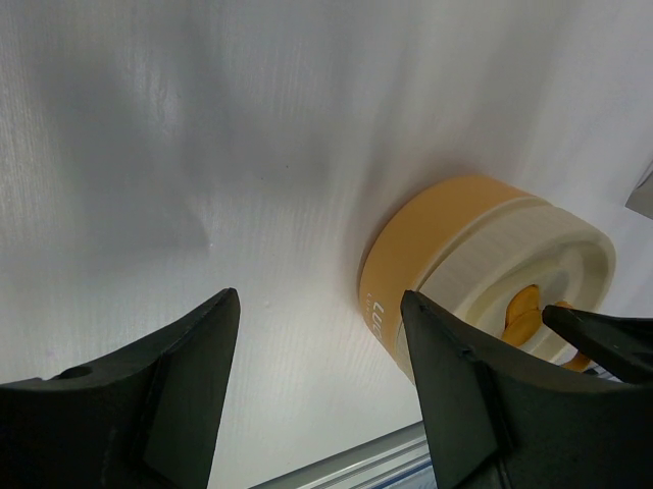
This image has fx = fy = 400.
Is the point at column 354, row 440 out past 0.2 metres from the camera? yes
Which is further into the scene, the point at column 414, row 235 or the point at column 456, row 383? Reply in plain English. I think the point at column 414, row 235.
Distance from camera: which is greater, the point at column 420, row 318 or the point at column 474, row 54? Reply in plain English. The point at column 474, row 54, by depth.
